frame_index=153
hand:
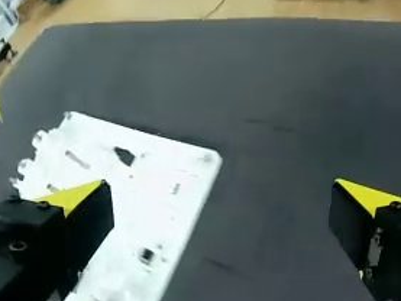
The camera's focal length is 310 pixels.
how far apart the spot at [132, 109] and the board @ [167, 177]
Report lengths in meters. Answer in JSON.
{"value_m": 0.142}

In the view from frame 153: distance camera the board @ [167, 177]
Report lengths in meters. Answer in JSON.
{"value_m": 0.357}

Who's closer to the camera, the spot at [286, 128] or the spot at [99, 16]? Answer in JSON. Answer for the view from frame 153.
{"value": "spot at [286, 128]"}

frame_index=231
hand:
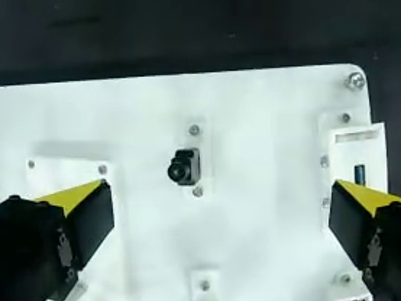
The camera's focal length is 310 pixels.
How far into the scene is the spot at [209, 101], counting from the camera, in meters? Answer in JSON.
{"value_m": 0.155}

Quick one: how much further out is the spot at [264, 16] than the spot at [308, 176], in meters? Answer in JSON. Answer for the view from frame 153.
{"value_m": 1.115}

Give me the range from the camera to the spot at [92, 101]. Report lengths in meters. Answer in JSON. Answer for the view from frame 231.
{"value_m": 0.164}

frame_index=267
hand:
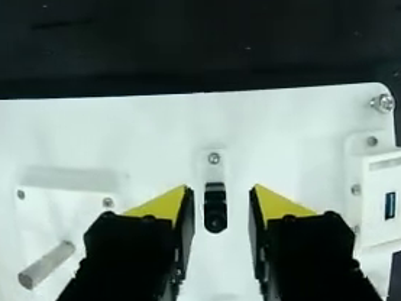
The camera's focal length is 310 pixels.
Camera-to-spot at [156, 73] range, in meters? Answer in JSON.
{"value_m": 0.141}

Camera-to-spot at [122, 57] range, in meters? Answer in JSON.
{"value_m": 0.142}

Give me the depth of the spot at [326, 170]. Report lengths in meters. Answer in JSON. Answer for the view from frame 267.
{"value_m": 0.135}

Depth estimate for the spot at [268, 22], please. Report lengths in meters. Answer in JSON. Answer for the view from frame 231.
{"value_m": 0.154}

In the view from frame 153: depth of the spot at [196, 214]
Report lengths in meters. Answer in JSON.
{"value_m": 0.319}

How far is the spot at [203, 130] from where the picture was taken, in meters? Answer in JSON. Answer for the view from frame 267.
{"value_m": 0.137}

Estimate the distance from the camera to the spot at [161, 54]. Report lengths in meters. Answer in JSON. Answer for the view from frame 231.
{"value_m": 0.163}

